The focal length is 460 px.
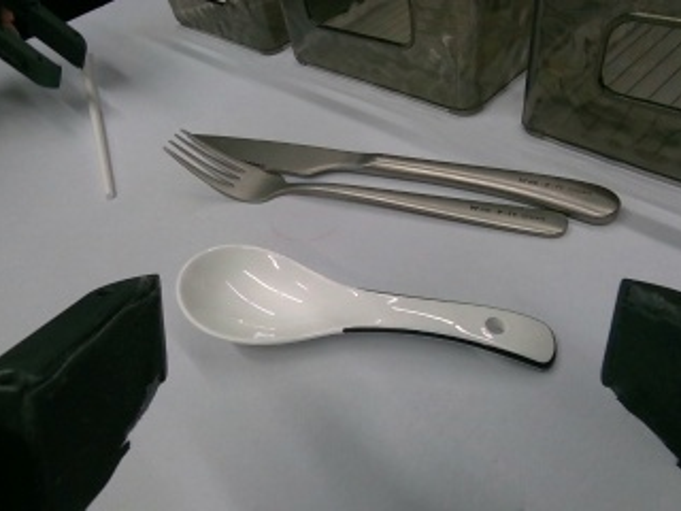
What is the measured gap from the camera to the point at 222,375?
17.0 centimetres

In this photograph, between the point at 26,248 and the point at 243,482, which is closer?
the point at 243,482

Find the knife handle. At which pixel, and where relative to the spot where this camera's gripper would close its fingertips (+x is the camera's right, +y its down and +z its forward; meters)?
(511, 186), offset (0.065, -0.036, 0.085)

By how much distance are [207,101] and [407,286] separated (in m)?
0.21

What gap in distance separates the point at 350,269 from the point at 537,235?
7.5 cm

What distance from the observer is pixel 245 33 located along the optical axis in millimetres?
342

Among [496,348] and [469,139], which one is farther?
[469,139]

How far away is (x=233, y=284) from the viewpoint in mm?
180

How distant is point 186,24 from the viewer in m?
0.41

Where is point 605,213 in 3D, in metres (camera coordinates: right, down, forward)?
(0.102, -0.016, 0.178)

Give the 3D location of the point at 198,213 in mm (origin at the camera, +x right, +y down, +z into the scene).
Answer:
(-72, -21, 236)

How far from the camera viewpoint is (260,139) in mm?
268

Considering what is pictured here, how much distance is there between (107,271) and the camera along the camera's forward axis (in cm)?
22.3

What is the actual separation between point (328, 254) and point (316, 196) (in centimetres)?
3.9

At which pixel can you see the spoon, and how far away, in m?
(343, 309), 0.173 m

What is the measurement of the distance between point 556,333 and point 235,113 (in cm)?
22.9

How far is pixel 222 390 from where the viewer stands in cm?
16.6

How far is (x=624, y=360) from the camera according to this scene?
80mm

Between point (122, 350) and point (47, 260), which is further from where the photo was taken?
point (47, 260)
